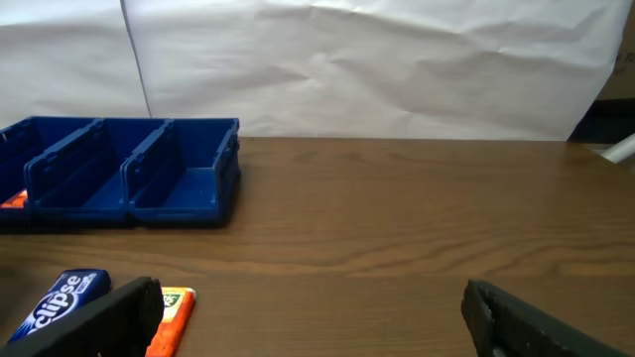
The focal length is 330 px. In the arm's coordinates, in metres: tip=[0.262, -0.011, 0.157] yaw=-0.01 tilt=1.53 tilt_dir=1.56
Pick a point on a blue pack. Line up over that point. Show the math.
Blue pack: pixel (82, 284)
Spot straight below the gripper: below the picture
Offset right in the picture ≈ -0.198 m
Offset up in the picture ≈ 0.118 m
Picture right, in the arm's axes = (cos(yaw), sin(yaw)) = (cos(-0.01), sin(-0.01)) = (1.000, -0.010)
Picture up, in the arm's axes = (-sin(yaw), cos(yaw)) = (0.010, 1.000)
Move = offset right · picture right + offset up · picture up = -0.198 · (1.000, -0.010) + 0.118 · (0.010, 1.000) = (-0.197, 0.120) m
Goal = tip + move = (0.262, -0.011) + (-0.197, 0.120) = (0.065, 0.109) m
Length of the move = √((-0.197)² + 0.120²) = 0.231 m
Lined up before the move (within 0.02 m)? 0.231 ≥ 0.02, so no
